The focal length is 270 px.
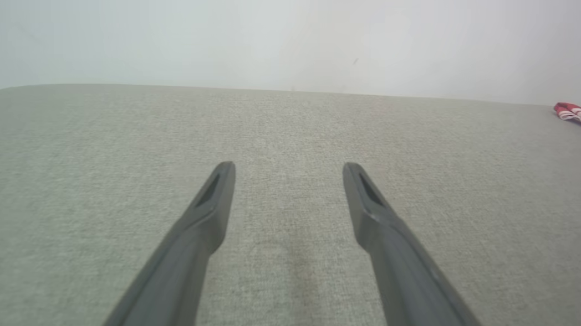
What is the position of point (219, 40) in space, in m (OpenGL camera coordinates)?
(-0.131, 0.227, -0.482)

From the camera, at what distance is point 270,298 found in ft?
0.455

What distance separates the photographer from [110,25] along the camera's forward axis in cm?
43.7

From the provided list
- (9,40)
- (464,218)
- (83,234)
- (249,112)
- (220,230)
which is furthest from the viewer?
(9,40)

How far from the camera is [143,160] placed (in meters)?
0.207

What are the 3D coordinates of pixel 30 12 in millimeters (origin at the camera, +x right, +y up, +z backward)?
(-435, 253, -402)

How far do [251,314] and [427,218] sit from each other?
5.35 inches

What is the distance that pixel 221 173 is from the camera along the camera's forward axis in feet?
0.327

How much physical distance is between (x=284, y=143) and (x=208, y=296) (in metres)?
0.145

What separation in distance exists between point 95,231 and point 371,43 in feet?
1.794

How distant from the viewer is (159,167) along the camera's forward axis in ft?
0.661

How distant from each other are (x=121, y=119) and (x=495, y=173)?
0.362m

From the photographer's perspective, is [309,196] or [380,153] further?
[380,153]

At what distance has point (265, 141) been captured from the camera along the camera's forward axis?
0.243 m

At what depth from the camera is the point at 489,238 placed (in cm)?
18.6

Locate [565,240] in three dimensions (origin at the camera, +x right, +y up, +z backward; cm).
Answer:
(20.2, -5.7, -19.4)

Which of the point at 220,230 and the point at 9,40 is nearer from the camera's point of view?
the point at 220,230

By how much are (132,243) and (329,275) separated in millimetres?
116

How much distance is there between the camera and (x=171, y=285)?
0.061 meters

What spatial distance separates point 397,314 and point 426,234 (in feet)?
0.434

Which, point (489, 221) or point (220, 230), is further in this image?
point (489, 221)

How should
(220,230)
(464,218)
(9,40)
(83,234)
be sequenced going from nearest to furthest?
(220,230) < (83,234) < (464,218) < (9,40)

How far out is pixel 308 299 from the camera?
14.0 centimetres
